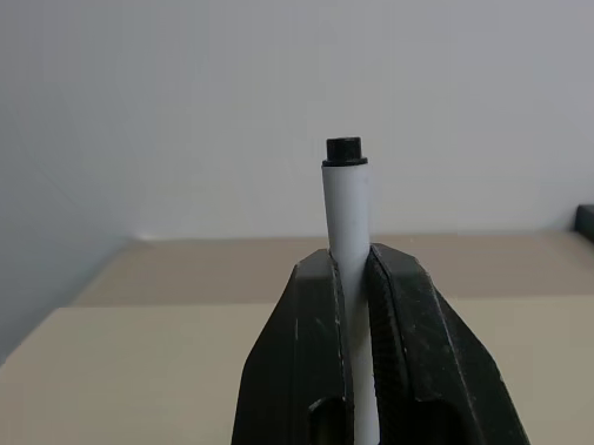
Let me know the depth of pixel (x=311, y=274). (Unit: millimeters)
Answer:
85mm
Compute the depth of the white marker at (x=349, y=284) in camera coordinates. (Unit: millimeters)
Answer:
93mm
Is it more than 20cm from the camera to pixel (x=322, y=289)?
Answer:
No
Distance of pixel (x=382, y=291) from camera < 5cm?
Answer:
No
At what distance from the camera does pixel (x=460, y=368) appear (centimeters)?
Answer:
6.3cm
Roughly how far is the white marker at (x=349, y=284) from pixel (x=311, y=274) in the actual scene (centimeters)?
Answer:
1.2cm
